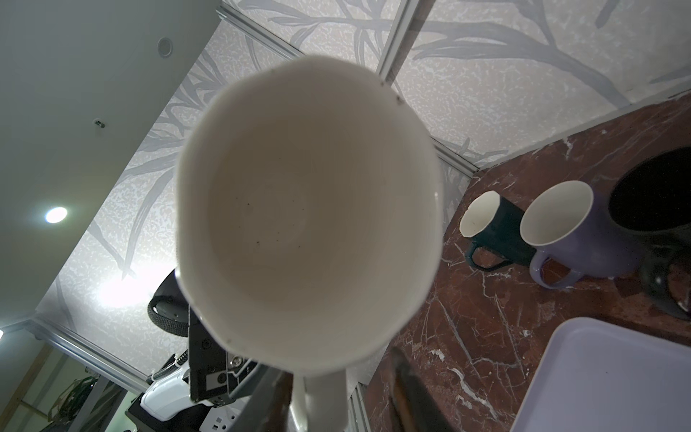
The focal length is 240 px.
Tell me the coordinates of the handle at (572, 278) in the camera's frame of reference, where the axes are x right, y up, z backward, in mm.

(297, -71, -305)

